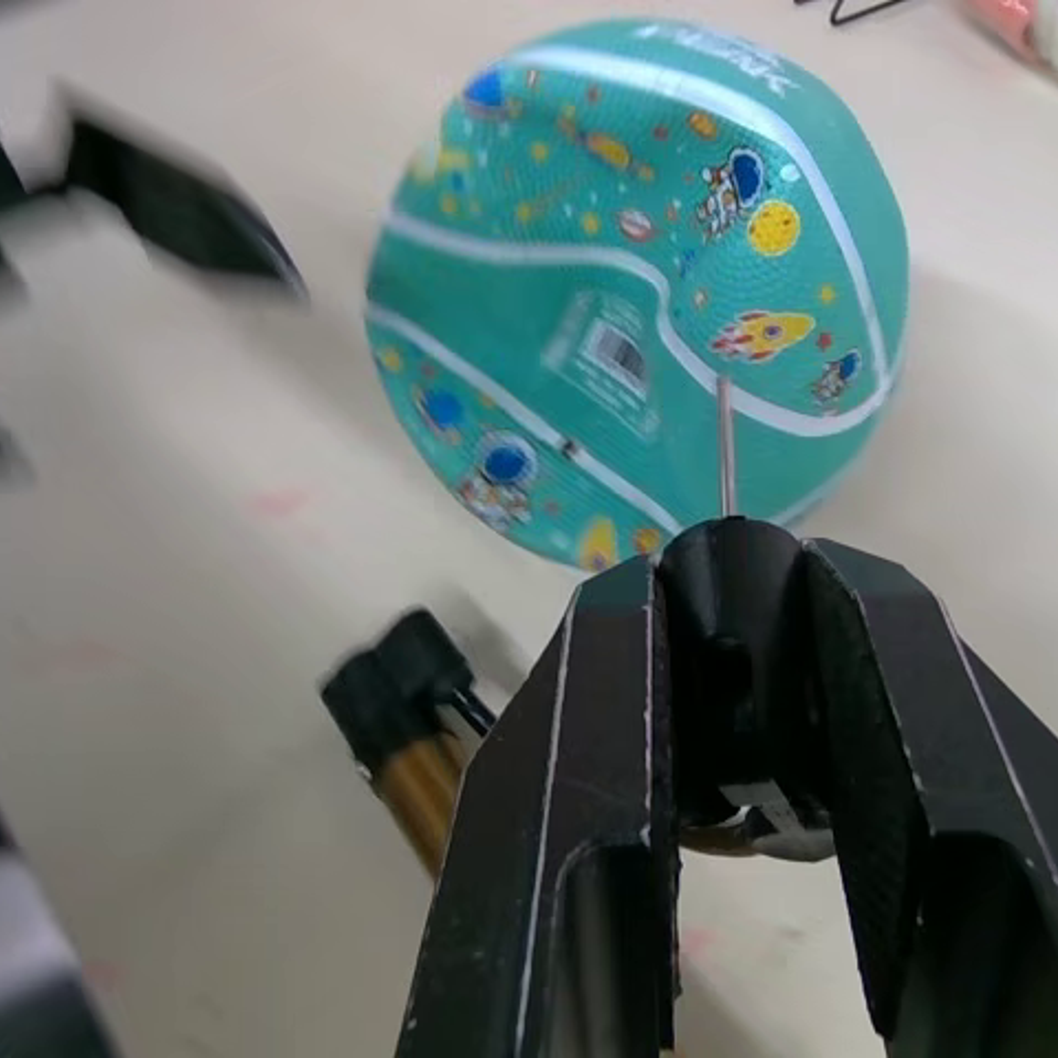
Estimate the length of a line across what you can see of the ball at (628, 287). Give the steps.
Real span ≈ 18.1 cm
Opposite edges: (371, 352), (903, 219)
Span in the image = √((903 − 371)² + (352 − 219)²) = 548 px
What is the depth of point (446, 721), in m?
0.280
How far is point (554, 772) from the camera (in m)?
0.064
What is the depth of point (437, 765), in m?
0.266
